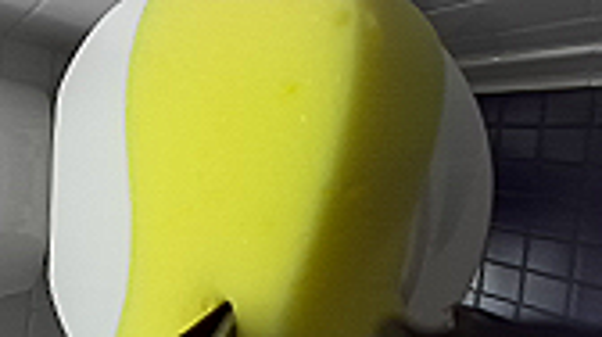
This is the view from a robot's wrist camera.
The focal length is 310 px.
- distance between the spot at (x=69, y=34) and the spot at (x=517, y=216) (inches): 31
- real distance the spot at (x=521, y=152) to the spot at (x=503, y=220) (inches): 4
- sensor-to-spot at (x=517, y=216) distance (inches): 18
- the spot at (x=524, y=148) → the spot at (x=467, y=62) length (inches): 6
